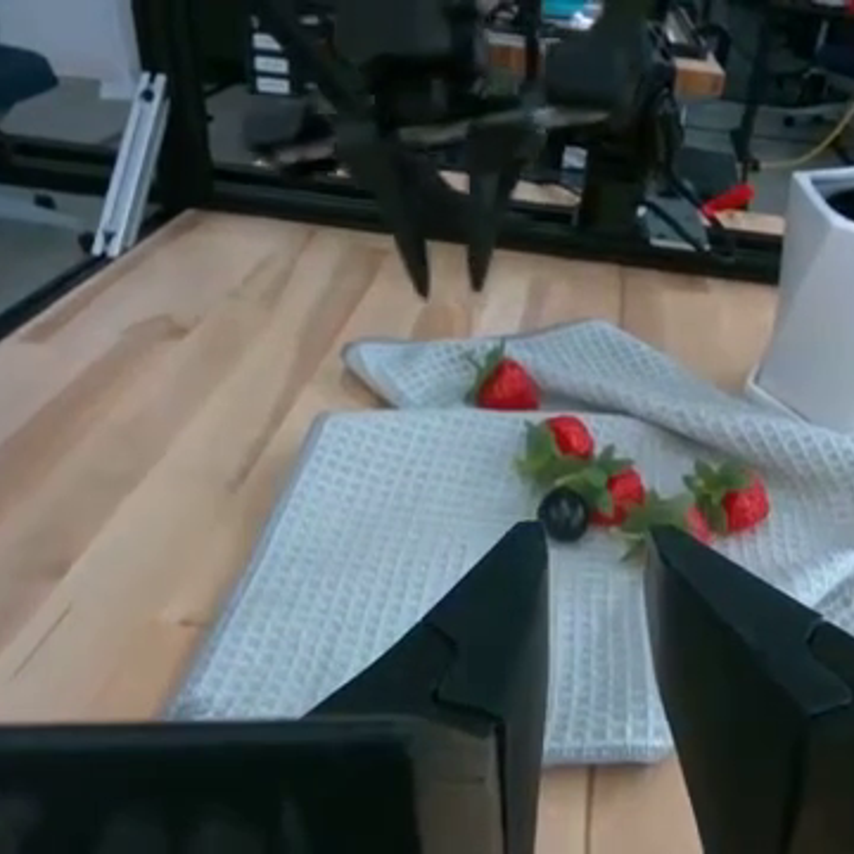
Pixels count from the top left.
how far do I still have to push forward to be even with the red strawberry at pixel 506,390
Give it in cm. Around 31.6 cm.
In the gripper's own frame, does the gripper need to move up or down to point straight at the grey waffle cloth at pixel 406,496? Down.
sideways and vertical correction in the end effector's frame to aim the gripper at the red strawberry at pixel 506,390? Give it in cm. 3.0 cm to the left, 7.8 cm down.
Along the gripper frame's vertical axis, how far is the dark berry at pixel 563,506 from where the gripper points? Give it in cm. 10.5 cm down.
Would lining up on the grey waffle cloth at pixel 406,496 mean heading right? Nope.
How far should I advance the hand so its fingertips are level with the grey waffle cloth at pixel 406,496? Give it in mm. Around 242 mm.
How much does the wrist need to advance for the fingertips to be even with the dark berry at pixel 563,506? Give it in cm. Around 22.7 cm.
